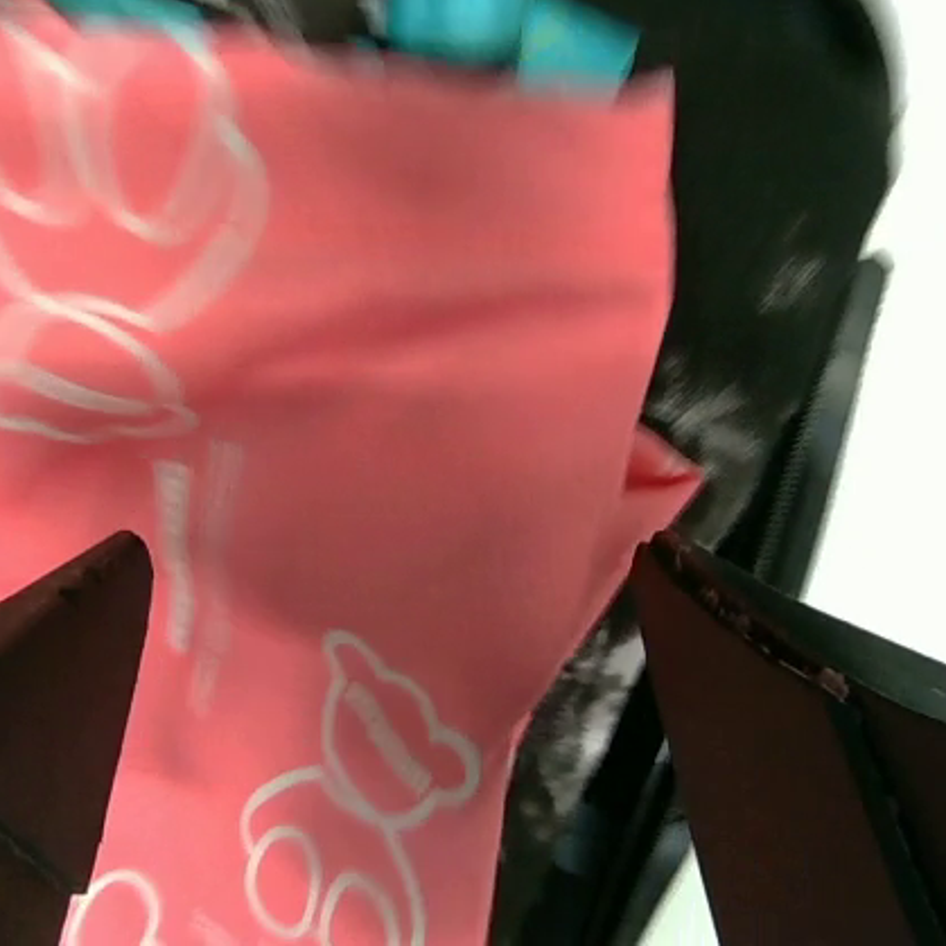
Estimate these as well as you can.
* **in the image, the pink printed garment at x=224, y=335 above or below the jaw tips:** above
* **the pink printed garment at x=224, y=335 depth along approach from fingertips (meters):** 0.024
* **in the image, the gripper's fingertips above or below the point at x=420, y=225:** below
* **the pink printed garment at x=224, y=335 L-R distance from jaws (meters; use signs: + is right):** -0.027
